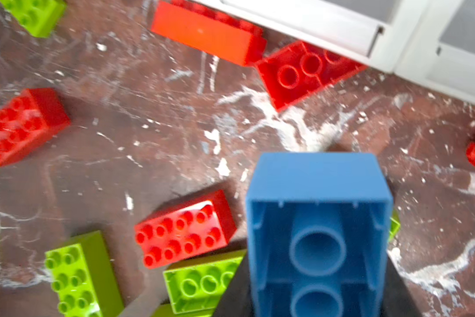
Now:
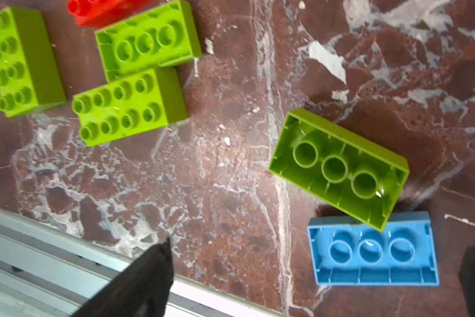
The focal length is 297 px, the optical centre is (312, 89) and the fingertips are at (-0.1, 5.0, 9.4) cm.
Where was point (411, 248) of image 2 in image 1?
out of view
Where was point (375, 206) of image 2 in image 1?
out of view
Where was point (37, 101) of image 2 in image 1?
out of view
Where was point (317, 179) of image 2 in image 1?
out of view
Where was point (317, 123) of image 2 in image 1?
out of view
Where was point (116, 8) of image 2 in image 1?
[188, 258]
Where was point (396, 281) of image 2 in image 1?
out of view
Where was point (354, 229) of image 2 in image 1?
out of view
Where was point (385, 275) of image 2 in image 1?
out of view
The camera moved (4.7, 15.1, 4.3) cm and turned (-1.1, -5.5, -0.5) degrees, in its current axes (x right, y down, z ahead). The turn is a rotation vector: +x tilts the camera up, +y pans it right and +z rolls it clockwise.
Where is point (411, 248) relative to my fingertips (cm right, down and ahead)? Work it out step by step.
In image 1: out of view, so can't triangulate
Depth by eye ≈ 14.9 cm
Right of the camera ≈ 5.0 cm
Down from the camera ≈ 7.5 cm
Offset = (right, down, depth) - fingertips = (5.0, 7.5, 14.9) - (-0.1, 5.0, 9.4) = (5.1, 2.5, 5.5) cm
Between the fingers? no
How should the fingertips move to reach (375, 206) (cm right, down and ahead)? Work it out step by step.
In image 1: out of view, so can't triangulate
Depth by eye ≈ 14.6 cm
Right of the camera ≈ 3.1 cm
Down from the camera ≈ 5.4 cm
Offset = (right, down, depth) - fingertips = (3.1, 5.4, 14.6) - (-0.1, 5.0, 9.4) = (3.2, 0.4, 5.2) cm
Between the fingers? no
